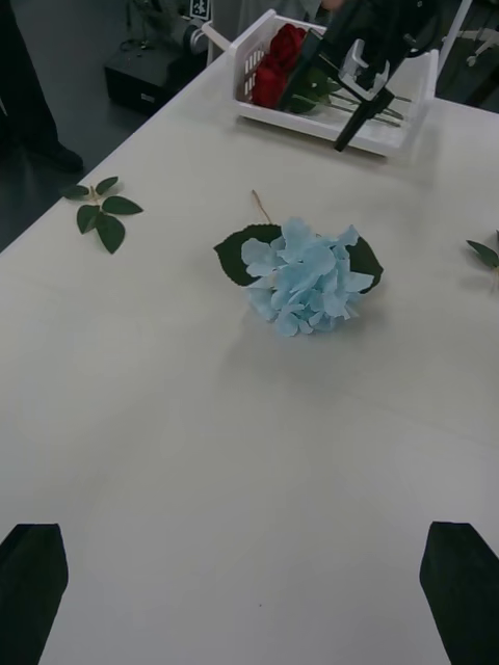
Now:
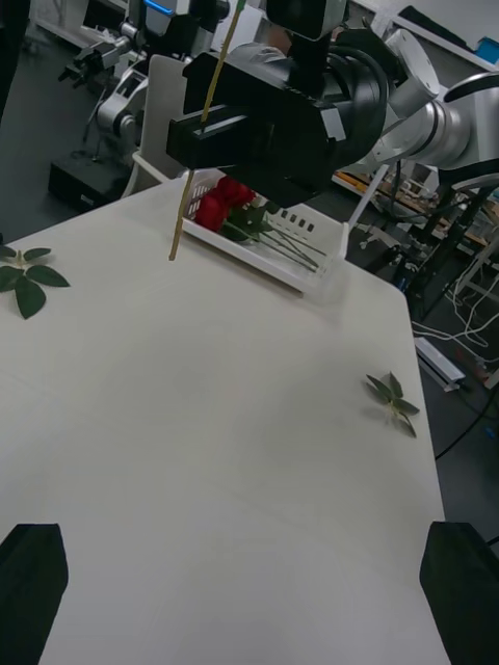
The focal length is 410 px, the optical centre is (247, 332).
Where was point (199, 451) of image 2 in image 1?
[288, 351]
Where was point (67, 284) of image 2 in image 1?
[140, 209]
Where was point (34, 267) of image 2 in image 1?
[108, 200]
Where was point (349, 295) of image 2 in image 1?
[445, 145]
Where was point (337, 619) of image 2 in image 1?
[435, 487]
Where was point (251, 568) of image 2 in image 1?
[348, 450]
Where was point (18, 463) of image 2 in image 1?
[135, 384]
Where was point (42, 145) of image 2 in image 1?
[90, 47]
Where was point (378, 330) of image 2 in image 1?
[483, 182]
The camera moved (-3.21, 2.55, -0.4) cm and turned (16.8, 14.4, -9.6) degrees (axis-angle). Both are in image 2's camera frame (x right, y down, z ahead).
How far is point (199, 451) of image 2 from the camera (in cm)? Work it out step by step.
In image 1: (288, 351)
Lens distortion: small
Corrected for the turn = (288, 351) rotated by (-16.8, -14.4, 9.6) degrees = (169, 476)
Shift in x = 169 - 199 = -30 px
Pixels from centre = 169 - 247 = -78 px
Depth = (focal length * move right - pixels from centre * move ahead) / shift = (410 * (-3.21) - (-78) * (-0.4)) / (-30) = (-1316.1 - 31.2) / (-30) = -1347.3 / (-30) = 44.9 cm
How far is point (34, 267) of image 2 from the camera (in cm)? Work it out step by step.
In image 1: (108, 200)
Lens distortion: small
Corrected for the turn = (108, 200) rotated by (-16.8, -14.4, 9.6) degrees = (9, 286)
Shift in x = 9 - 34 = -25 px
Pixels from centre = 9 - 247 = -238 px
Depth = (focal length * move right - pixels from centre * move ahead) / shift = (410 * (-3.21) - (-238) * (-0.4)) / (-25) = (-1316.1 - 95.2) / (-25) = -1411.3 / (-25) = 56.5 cm
